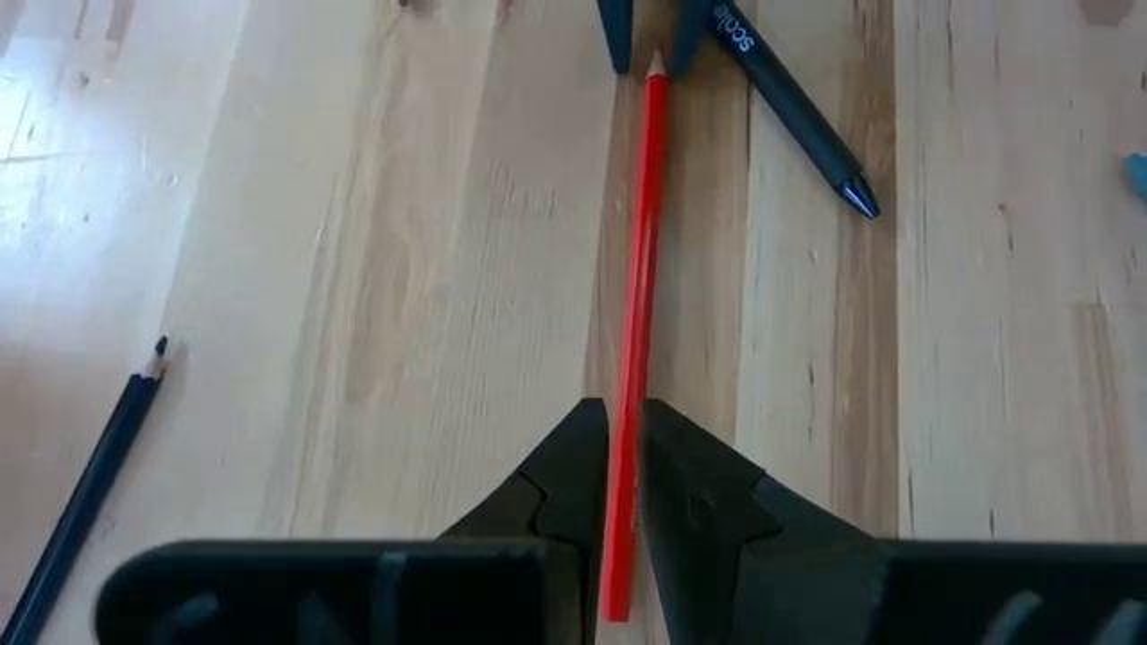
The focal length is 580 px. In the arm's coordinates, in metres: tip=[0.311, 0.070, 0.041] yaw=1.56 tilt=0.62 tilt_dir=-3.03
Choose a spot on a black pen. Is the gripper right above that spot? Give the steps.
Black pen: pixel (800, 110)
Spot straight below the gripper: (631, 447)
Gap right in the image ≈ 0.054 m
Gap up in the image ≈ 0.101 m
Image right, in the arm's axes = (cos(yaw), sin(yaw)) = (cos(1.56), sin(1.56)) = (0.011, 1.000)
Image up, in the arm's axes = (-sin(yaw), cos(yaw)) = (-1.000, 0.011)
Move = gap right × image right + gap up × image up = 0.054 × (0.011, 1.000) + 0.101 × (-1.000, 0.011) = (-0.100, 0.055) m
New position = tip + move = (0.311, 0.070) + (-0.100, 0.055) = (0.211, 0.125) m
Distance to move = √((-0.100)² + 0.055²) = 0.114 m
Lined up (within 0.02 m)? 0.114 ≥ 0.02, so no
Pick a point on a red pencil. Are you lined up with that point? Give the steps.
Red pencil: pixel (631, 341)
Spot straight below the gripper: (631, 447)
Gap right in the image ≈ 0.001 m
Gap up in the image ≈ 0.029 m
Image right, in the arm's axes = (cos(yaw), sin(yaw)) = (cos(1.56), sin(1.56)) = (0.011, 1.000)
Image up, in the arm's axes = (-sin(yaw), cos(yaw)) = (-1.000, 0.011)
Move = gap right × image right + gap up × image up = 0.001 × (0.011, 1.000) + 0.029 × (-1.000, 0.011) = (-0.029, 0.001) m
New position = tip + move = (0.311, 0.070) + (-0.029, 0.001) = (0.282, 0.071) m
Distance to move = √((-0.029)² + 0.001²) = 0.029 m
Lined up (within 0.02 m)? 0.029 ≥ 0.02, so no
